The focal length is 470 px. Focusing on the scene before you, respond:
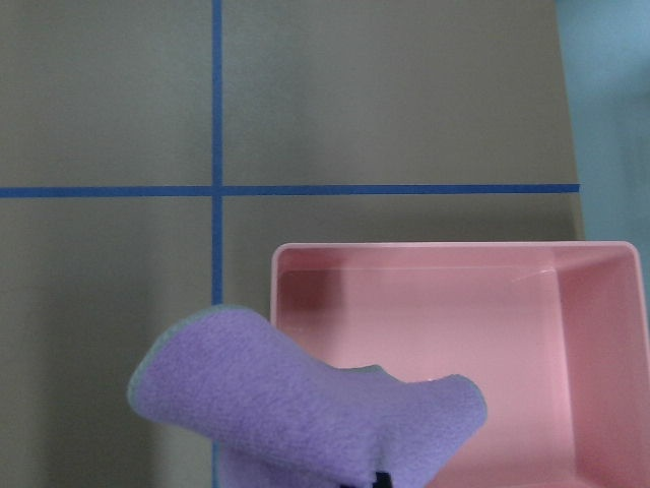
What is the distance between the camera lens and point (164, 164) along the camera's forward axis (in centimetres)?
46.7

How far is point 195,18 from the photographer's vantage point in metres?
0.495

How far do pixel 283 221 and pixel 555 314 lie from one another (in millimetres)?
305

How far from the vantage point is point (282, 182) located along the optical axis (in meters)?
0.482

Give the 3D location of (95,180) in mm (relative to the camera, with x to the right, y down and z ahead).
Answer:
(-223, -60, 454)

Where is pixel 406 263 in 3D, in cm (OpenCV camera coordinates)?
(8.0, 2.1, 46.6)

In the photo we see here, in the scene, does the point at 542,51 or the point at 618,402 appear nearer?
the point at 618,402

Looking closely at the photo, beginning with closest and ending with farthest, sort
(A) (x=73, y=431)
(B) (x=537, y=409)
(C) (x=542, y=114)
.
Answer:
(A) (x=73, y=431) < (B) (x=537, y=409) < (C) (x=542, y=114)

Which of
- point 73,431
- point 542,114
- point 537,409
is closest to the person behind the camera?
point 73,431

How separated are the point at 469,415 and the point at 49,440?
370mm

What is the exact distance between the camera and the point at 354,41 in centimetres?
51.9

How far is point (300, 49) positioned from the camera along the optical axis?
0.508 m

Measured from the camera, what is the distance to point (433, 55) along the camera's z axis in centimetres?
53.1

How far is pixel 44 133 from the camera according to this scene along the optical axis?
0.453 meters

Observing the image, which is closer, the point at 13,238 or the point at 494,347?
the point at 13,238

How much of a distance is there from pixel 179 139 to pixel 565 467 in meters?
0.512

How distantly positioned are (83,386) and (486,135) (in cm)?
48.2

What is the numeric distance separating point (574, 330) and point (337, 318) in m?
0.247

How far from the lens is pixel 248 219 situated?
47.1 cm

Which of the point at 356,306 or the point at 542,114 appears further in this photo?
the point at 542,114

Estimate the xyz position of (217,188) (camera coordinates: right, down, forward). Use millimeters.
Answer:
(-109, -54, 471)

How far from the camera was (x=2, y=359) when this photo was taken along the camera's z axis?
417 mm

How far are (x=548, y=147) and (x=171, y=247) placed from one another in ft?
1.400
